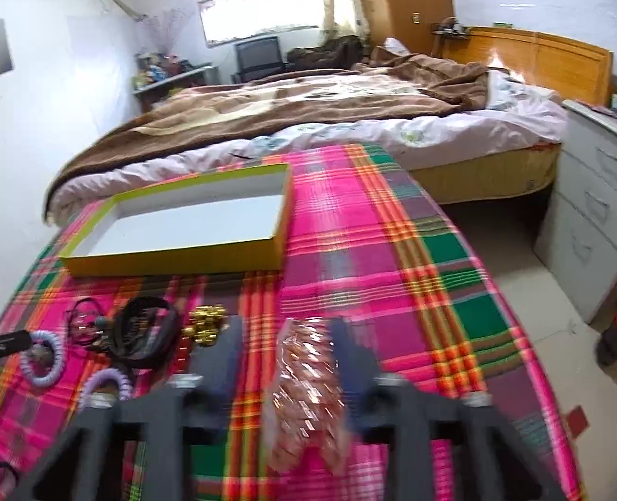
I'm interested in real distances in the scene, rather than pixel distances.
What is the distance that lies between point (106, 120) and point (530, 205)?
107.15 inches

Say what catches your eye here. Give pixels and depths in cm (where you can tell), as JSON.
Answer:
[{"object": "clear pinkish bracelet", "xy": [306, 383]}, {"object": "bed", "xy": [311, 113], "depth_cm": 83.5}]

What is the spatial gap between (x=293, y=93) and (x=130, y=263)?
1215 mm

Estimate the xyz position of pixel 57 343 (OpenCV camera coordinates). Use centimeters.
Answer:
(-22.7, 8.6, 18.3)

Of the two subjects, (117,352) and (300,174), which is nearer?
(117,352)

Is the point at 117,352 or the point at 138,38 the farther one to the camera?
the point at 138,38

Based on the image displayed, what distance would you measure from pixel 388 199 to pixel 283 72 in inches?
99.34

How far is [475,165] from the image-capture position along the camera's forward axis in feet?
2.33

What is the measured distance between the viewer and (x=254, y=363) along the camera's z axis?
0.18 meters

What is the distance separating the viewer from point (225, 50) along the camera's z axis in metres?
2.26

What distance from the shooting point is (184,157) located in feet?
2.31

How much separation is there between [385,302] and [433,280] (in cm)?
4.6

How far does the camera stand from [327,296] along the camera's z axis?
0.22 metres

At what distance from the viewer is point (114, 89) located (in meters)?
1.75

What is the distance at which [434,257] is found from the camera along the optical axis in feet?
0.77

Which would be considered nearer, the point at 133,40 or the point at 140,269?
the point at 140,269

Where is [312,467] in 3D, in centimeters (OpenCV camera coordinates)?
(0.4, 11.4, 12.3)

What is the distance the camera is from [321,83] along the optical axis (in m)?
1.34
